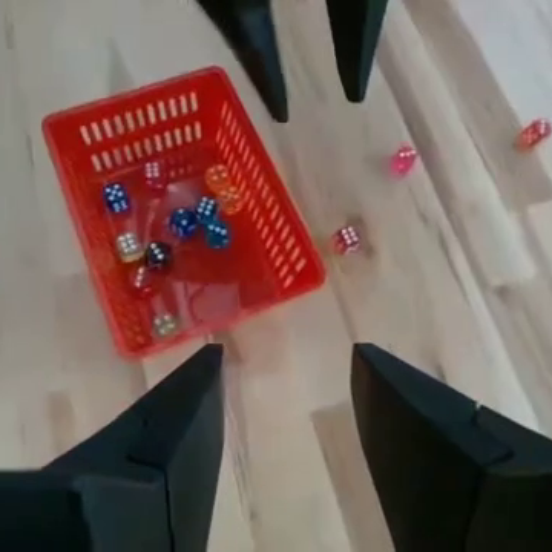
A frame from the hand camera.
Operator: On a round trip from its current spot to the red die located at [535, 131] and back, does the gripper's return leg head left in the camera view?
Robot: yes
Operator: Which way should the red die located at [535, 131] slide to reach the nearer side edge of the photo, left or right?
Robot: right
